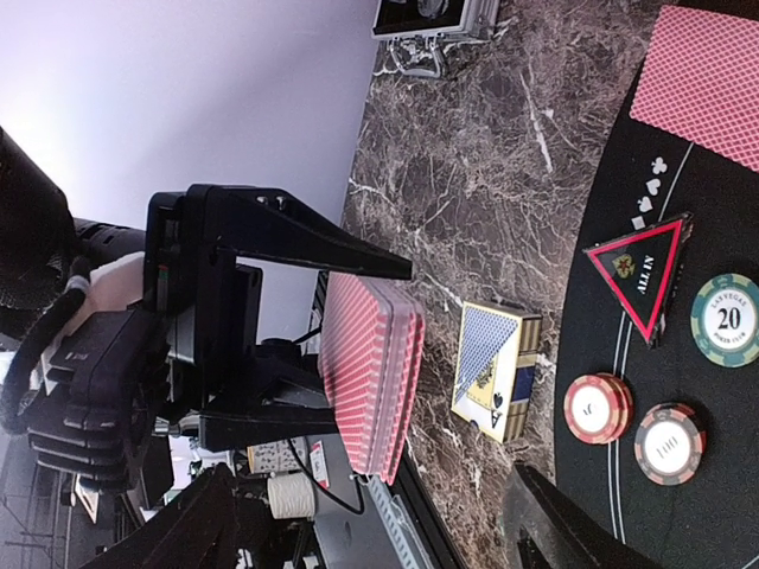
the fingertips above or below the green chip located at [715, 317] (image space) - below
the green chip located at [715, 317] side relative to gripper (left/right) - right
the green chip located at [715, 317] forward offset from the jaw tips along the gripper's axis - 52 mm
